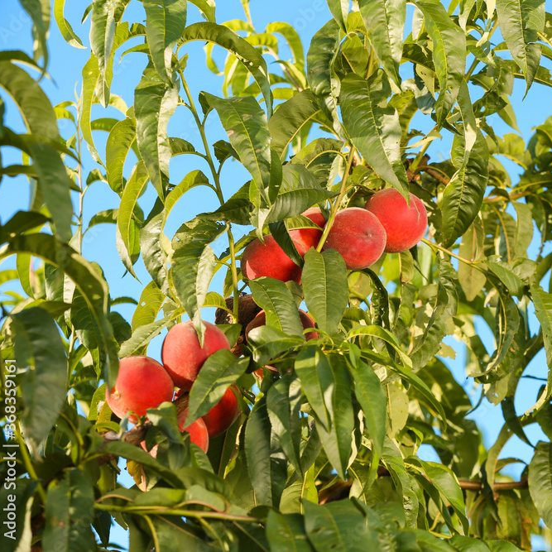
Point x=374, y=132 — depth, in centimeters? 103.9 centimeters
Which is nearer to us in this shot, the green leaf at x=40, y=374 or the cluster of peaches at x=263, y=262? the green leaf
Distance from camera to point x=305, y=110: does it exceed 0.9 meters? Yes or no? yes
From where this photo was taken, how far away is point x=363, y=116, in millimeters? 1053 millimeters
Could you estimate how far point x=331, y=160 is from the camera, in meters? 1.241 meters
